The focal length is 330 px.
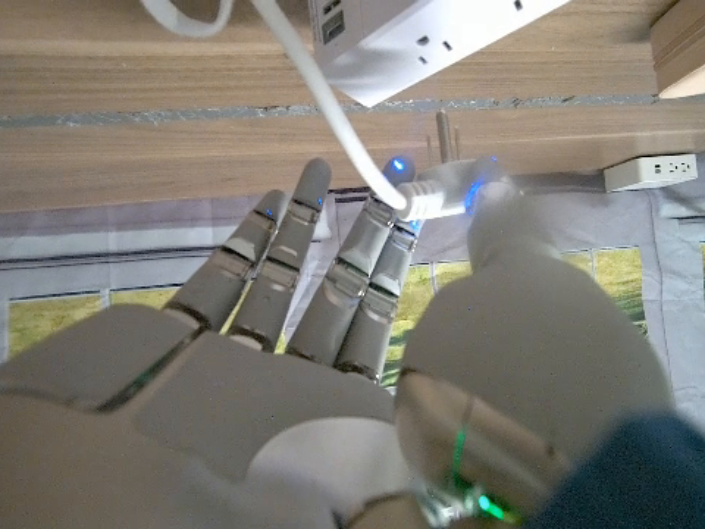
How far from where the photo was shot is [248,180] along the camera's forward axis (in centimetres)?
45.7

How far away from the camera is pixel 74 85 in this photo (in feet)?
0.756

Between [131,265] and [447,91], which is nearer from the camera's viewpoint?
[447,91]

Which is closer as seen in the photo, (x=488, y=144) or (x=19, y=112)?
(x=19, y=112)

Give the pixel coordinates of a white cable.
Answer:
(322, 100)

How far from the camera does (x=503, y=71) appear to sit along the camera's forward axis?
0.284m

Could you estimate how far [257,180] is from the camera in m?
0.462

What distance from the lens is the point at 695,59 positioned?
23.4cm

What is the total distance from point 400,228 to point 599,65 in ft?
0.949

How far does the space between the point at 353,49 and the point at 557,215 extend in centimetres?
63.6

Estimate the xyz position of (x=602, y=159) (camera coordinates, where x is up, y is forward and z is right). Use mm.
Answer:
(171, 590, 443)

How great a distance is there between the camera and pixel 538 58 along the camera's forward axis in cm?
27.2

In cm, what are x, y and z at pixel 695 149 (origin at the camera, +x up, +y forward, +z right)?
(19.6, 61.8, 63.3)

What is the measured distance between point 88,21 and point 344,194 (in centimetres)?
41.8

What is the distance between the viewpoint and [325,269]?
0.555 meters

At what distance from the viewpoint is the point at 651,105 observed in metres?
0.392

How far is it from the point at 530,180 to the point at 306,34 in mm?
575

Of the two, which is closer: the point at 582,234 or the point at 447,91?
the point at 447,91

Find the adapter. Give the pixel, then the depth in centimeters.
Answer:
[422, 197], 13.3 centimeters
